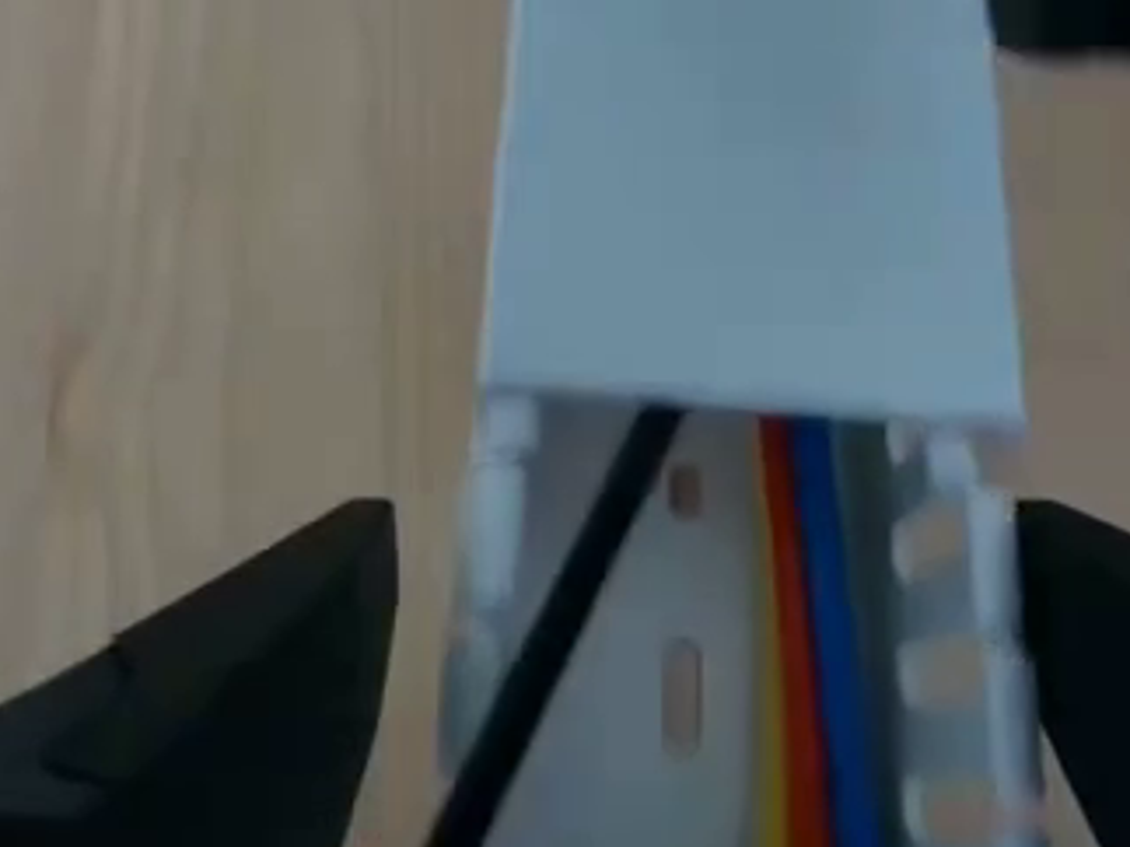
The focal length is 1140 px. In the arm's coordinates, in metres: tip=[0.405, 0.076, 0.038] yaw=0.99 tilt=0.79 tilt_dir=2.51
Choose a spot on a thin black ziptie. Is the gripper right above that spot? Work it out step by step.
Thin black ziptie: pixel (533, 691)
Where the gripper would land: (682, 619)
Offset right in the picture ≈ -0.018 m
Offset up in the picture ≈ -0.009 m
Picture right, in the arm's axes = (cos(yaw), sin(yaw)) = (cos(0.99), sin(0.99)) = (0.549, 0.836)
Picture up, in the arm's axes = (-sin(yaw), cos(yaw)) = (-0.836, 0.549)
Move = offset right × picture right + offset up × picture up = -0.018 × (0.549, 0.836) + (-0.009) × (-0.836, 0.549) = (-0.002, -0.020) m
New position = tip + move = (0.405, 0.076) + (-0.002, -0.020) = (0.403, 0.056) m
Distance to move = √((-0.002)² + (-0.020)²) = 0.02010 m
Lined up (within 0.02 m)? 0.02010 ≥ 0.02, so no
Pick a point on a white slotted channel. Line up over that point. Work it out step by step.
White slotted channel: pixel (631, 789)
Where the gripper would land: (682, 619)
Offset right in the picture ≈ -0.006 m
Offset up in the picture ≈ -0.020 m
Picture right, in the arm's axes = (cos(yaw), sin(yaw)) = (cos(0.99), sin(0.99)) = (0.549, 0.836)
Picture up, in the arm's axes = (-sin(yaw), cos(yaw)) = (-0.836, 0.549)
Move = offset right × picture right + offset up × picture up = -0.006 × (0.549, 0.836) + (-0.020) × (-0.836, 0.549) = (0.013, -0.016) m
New position = tip + move = (0.405, 0.076) + (0.013, -0.016) = (0.418, 0.060) m
Distance to move = √(0.013² + (-0.016)²) = 0.021 m
Lined up before moving (within 0.02 m)? 0.021 ≥ 0.02, so no
